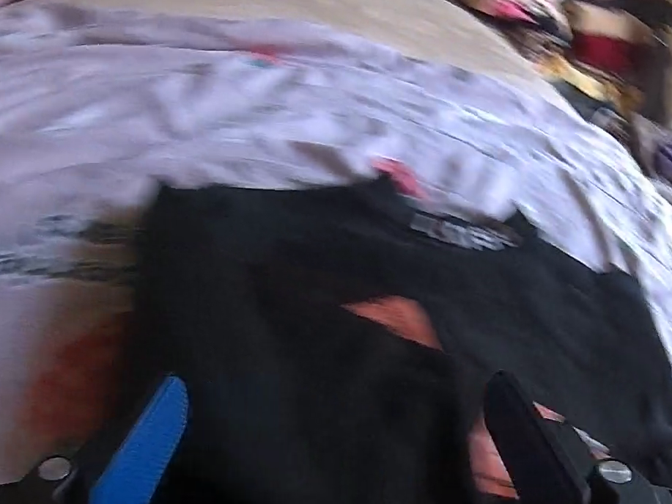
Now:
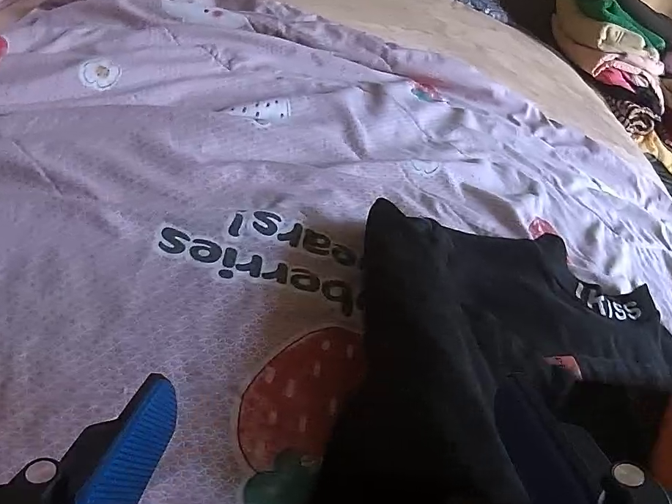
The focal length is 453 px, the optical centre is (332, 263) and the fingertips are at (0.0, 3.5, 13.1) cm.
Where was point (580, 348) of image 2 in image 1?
[423, 285]
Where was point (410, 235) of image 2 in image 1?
[181, 206]
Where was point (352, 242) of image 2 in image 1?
[146, 225]
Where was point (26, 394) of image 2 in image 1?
out of view
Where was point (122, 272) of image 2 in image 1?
out of view
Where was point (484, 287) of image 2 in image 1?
[291, 241]
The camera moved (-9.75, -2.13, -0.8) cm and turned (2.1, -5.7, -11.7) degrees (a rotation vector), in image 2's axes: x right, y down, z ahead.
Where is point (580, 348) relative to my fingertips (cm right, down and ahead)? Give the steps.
In image 1: (423, 285)
Lens distortion: too large to triangulate
Depth by eye ≈ 28.4 cm
Right of the camera ≈ 17.7 cm
Down from the camera ≈ 6.0 cm
Offset = (right, down, depth) − fingertips = (17.7, 6.0, 28.4) − (0.0, 3.5, 13.1) = (17.7, 2.5, 15.3) cm
Would closing now pinch that exact spot? no
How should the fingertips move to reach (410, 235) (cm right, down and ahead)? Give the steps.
In image 1: (181, 206)
Lens distortion: small
Without the rotation = (181, 206) rotated by (-2.1, 5.7, 11.7) degrees = (242, 200)
Shift in x = 242 − 410 = -168 px
Pixels from centre = 242 − 332 = -90 px
Depth = (focal length × move right − pixels from centre × move ahead) / shift = (453 × (-9.75) − (-90) × (-0.8)) / (-168) = (-4416.75 − 72) / (-168) = -4488.75 / (-168) = 26.7 cm
Right of the camera = (x − centre x) × depth / focal length = (410 − 332) × 26.7 / 453 = 4.6 cm
Down from the camera = (y − centre y) × depth / focal length = (235 − 263) × 26.7 / 453 = -1.7 cm
Offset = (right, down, depth) − fingertips = (4.6, -1.7, 26.7) − (0.0, 3.5, 13.1) = (4.6, -5.2, 13.6) cm
Would closing now pinch that exact spot? no
